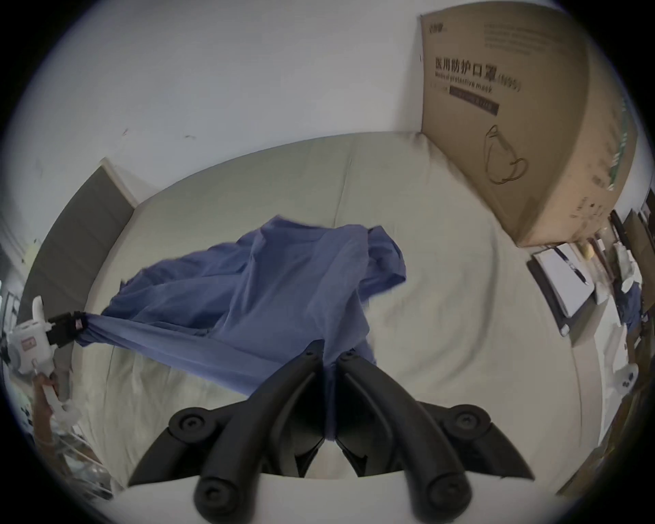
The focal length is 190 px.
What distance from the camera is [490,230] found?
294 mm

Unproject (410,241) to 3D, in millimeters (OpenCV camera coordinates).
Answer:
(140, -34, 304)

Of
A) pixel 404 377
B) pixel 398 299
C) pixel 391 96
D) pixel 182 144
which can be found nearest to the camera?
pixel 404 377

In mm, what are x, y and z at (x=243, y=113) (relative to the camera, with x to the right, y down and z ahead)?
(-309, -552, 536)

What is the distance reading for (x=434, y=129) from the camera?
0.503 metres

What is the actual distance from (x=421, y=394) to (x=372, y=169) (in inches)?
18.72

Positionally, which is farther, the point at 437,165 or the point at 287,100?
the point at 287,100

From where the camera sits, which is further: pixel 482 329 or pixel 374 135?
pixel 374 135

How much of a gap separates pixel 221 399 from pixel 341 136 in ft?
2.614

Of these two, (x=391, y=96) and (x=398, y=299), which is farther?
(x=391, y=96)

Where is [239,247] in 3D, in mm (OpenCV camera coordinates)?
(-147, -25, 304)

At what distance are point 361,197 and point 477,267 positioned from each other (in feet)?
0.852

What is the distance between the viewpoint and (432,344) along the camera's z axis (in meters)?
0.210

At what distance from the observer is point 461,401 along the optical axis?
0.160 meters

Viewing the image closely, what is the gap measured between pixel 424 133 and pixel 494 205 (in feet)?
1.486

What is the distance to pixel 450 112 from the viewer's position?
14.86 inches

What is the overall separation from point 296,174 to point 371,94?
0.433 m

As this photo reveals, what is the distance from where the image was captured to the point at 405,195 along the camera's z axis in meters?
0.373

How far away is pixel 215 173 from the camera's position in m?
0.617

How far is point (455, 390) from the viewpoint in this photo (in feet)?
0.558

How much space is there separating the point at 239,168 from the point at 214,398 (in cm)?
66.7

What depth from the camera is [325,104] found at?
0.545 m

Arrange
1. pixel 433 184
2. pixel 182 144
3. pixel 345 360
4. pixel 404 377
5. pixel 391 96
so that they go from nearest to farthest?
pixel 345 360, pixel 404 377, pixel 433 184, pixel 391 96, pixel 182 144
